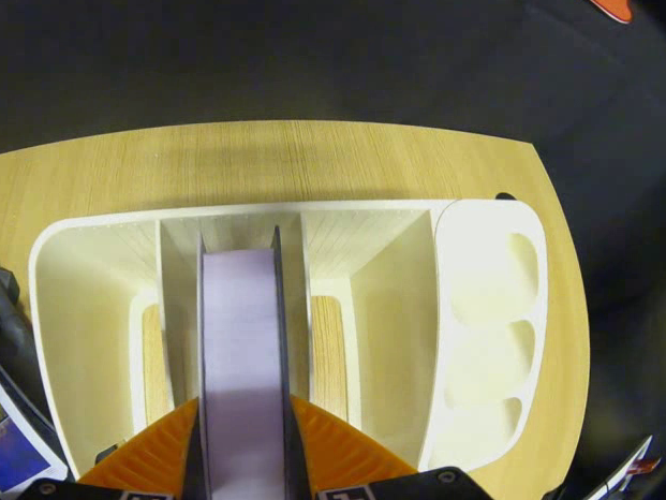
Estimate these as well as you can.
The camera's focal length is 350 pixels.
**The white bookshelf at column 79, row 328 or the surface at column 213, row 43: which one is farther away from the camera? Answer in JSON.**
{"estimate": "surface at column 213, row 43"}

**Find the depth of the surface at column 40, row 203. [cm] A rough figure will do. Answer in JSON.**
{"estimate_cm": 33}

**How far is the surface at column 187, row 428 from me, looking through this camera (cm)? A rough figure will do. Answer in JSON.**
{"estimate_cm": 10}

